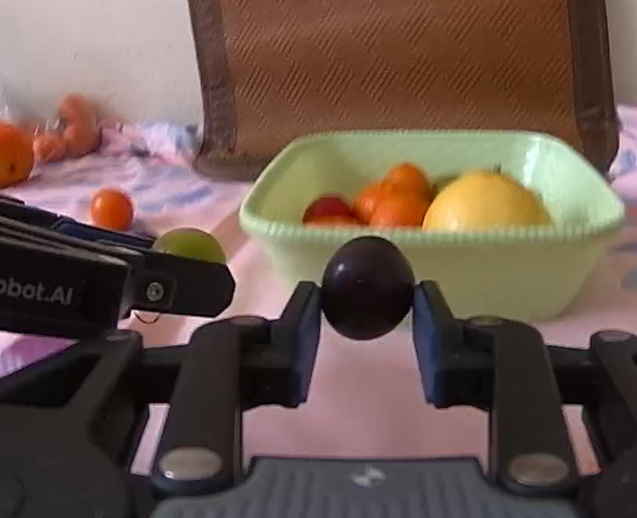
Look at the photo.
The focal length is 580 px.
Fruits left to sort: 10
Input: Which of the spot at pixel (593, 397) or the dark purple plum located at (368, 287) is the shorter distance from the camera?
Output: the spot at pixel (593, 397)
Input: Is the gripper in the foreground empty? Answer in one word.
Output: No
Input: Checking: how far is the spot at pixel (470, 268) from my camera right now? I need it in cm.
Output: 23.5 centimetres
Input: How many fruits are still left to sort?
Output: There are 10 fruits left to sort.
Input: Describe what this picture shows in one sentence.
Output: A black robot gripper holds a dark round fruit in front of a pale green container of fruit on a pink patterned cloth, with another robot arm at the left and a brown woven panel behind.
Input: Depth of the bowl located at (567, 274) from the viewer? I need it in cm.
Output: 23.6 centimetres
